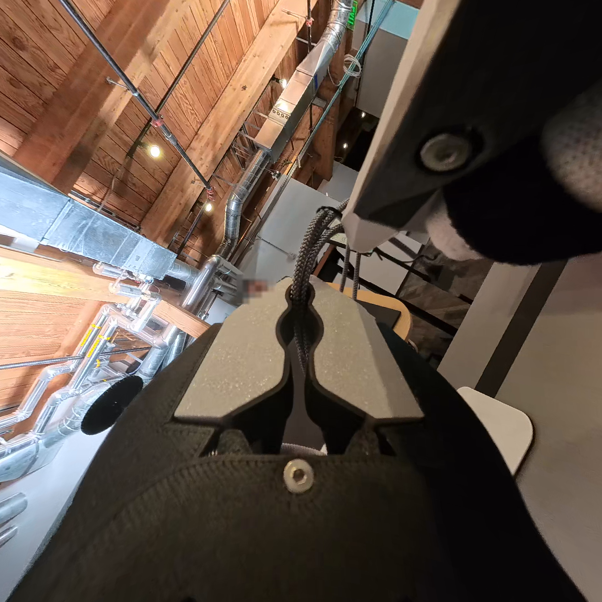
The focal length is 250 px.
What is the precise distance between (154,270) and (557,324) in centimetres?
273.8

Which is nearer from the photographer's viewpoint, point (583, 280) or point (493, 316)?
point (583, 280)

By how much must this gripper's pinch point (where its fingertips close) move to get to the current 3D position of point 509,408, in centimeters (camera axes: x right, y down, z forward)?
(26.2, 14.7, 17.6)

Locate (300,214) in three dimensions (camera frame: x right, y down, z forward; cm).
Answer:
(-1.5, -166.4, 488.2)

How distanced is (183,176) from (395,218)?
11.934 feet

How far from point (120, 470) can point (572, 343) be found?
1.392 ft

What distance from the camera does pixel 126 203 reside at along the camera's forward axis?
108.65 inches

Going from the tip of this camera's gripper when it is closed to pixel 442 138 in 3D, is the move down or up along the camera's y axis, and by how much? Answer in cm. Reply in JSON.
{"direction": "up", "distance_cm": 1.7}

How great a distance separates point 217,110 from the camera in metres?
3.112

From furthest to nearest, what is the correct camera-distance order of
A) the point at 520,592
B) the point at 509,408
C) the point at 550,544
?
1. the point at 509,408
2. the point at 550,544
3. the point at 520,592

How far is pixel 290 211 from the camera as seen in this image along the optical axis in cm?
490.5

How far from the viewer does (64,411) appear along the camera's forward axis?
2.669 m

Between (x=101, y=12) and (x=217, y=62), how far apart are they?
4.338 feet

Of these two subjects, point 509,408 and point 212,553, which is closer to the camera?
point 212,553

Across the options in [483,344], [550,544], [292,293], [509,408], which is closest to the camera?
[292,293]

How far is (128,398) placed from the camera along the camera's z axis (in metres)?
1.730

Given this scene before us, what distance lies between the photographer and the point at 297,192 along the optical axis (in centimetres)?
493.8

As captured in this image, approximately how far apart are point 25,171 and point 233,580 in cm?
193.8

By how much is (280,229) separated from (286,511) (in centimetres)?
506.4

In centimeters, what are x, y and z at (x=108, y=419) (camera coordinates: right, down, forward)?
(-125.7, 77.2, 165.1)

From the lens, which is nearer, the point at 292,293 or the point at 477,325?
the point at 292,293

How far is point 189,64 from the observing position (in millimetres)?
2603

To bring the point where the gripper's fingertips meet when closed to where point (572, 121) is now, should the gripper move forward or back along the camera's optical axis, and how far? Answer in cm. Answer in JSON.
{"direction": "back", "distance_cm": 10.3}

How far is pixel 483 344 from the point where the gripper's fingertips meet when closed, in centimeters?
44.1

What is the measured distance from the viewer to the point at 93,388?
2691 mm

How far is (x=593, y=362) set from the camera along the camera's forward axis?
25.9cm

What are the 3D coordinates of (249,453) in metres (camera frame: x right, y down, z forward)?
(-0.011, 0.033, 0.055)
